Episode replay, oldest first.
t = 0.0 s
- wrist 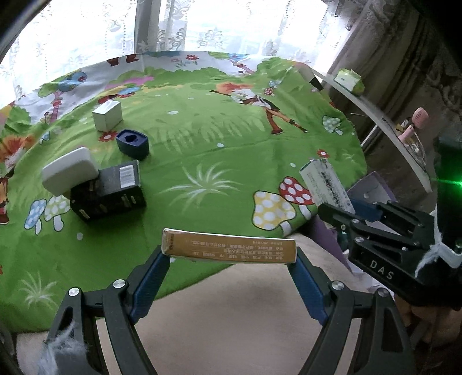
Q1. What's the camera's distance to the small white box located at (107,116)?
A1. 21.6 centimetres.

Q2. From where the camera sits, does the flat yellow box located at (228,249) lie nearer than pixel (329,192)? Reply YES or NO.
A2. YES.

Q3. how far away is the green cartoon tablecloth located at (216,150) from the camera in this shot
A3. 25.5 centimetres.

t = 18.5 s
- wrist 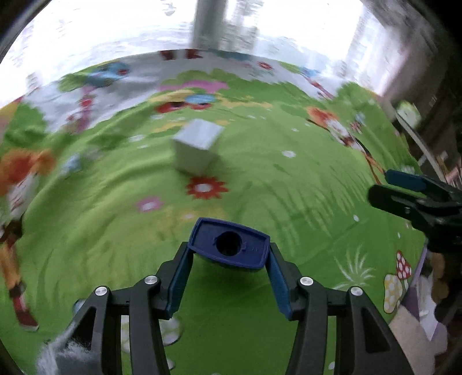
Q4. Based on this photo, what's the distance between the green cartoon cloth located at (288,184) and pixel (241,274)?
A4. 11.3 centimetres.

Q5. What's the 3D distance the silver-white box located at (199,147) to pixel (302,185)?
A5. 12.7 centimetres.

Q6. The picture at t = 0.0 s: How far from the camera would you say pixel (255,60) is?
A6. 46.4 centimetres.

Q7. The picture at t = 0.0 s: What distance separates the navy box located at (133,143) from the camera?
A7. 20.1 centimetres.

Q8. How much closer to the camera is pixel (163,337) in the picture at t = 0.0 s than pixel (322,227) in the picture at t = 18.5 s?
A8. 5.6 centimetres.

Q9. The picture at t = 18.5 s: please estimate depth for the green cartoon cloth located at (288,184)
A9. 19.4 centimetres.

